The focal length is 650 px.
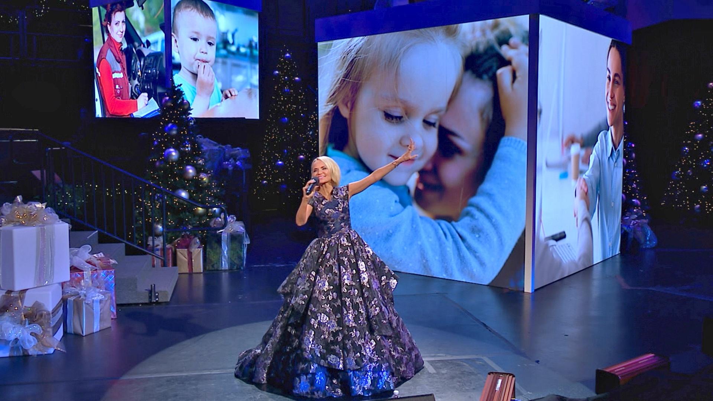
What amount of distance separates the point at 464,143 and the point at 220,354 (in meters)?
3.93

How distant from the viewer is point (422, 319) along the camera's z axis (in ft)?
19.9

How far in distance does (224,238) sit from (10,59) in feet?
15.9

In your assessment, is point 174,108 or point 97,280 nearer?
point 97,280

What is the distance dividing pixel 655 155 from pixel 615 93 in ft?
13.8

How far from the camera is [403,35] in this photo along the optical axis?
26.5ft

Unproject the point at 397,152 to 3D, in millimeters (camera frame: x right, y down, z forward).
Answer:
(517, -601, 8180)

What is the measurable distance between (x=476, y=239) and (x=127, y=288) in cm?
390

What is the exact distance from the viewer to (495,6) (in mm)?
7211

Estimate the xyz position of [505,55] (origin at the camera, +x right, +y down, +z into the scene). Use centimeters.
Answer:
(166, -160, 725)

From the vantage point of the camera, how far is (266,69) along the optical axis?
1305 centimetres

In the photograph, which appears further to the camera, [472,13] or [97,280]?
[472,13]

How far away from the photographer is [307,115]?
13.3 m

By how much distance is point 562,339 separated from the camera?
549 centimetres

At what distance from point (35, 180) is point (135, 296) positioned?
7.28ft

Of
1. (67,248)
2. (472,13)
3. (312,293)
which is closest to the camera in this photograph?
(312,293)

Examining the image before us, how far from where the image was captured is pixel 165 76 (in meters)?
10.9

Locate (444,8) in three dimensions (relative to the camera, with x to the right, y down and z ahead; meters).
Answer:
(1.03, -2.25, 7.66)

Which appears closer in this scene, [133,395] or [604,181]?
[133,395]

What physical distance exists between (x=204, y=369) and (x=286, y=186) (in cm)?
852

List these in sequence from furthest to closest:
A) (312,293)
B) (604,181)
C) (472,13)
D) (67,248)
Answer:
1. (604,181)
2. (472,13)
3. (67,248)
4. (312,293)

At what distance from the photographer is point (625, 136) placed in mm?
11922

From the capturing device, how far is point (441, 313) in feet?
20.7
